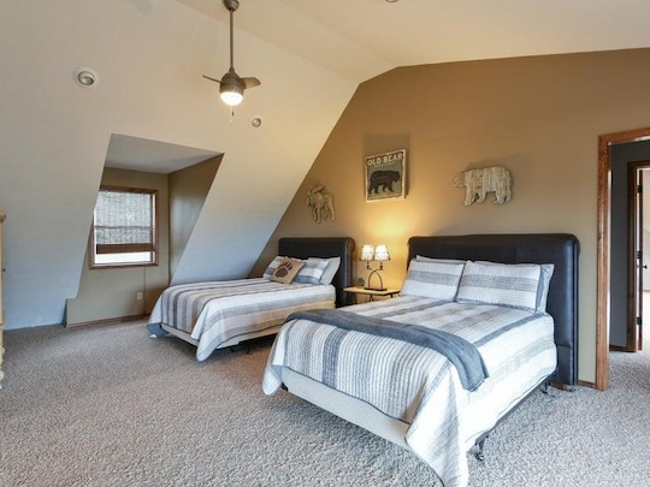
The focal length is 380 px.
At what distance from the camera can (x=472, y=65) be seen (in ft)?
12.2

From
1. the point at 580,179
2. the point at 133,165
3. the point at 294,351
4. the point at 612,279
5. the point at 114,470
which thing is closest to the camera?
the point at 114,470

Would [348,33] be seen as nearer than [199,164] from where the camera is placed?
Yes

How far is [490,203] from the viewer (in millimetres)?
3642

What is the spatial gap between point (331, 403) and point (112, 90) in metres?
3.18

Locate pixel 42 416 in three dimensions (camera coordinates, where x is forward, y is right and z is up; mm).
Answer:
(2524, -1947, -1195)

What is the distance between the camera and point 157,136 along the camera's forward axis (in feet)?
12.9

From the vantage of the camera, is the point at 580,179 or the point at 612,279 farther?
the point at 612,279

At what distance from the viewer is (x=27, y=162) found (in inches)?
138

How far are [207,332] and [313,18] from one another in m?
2.89

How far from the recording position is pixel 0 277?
3001mm

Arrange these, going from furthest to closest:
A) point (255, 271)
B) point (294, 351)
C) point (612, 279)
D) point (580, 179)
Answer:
point (255, 271), point (612, 279), point (580, 179), point (294, 351)

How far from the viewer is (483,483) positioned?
192 cm

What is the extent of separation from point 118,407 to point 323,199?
3416 mm

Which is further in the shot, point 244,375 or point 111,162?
point 111,162

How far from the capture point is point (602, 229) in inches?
120

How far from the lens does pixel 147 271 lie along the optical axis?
5.75 metres

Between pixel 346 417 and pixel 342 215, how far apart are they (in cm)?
311

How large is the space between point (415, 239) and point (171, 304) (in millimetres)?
2800

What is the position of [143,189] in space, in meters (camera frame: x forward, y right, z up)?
(5.74, -2.81, 0.84)

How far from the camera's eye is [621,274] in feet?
13.9

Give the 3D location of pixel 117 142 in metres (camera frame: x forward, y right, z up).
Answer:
(4.02, -2.26, 1.10)

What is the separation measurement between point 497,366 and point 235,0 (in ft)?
9.97
